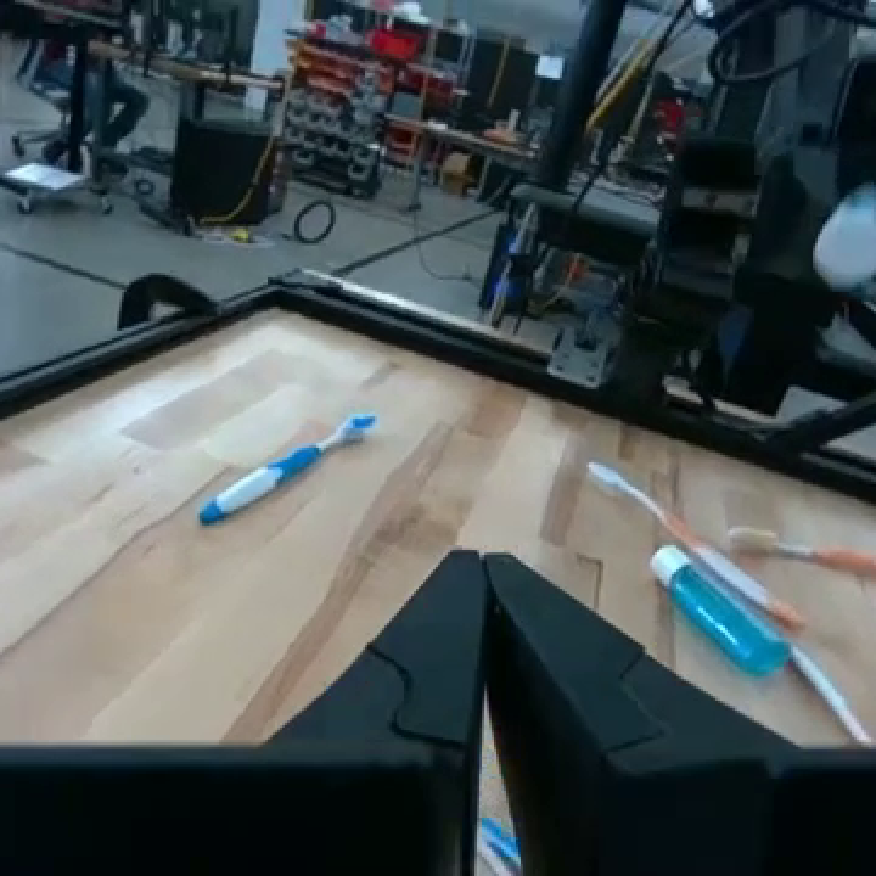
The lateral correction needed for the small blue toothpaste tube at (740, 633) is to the right.
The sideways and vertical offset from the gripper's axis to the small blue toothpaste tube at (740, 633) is 13 centimetres right and 14 centimetres down.
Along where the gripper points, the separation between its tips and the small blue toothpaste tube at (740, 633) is 20 centimetres.
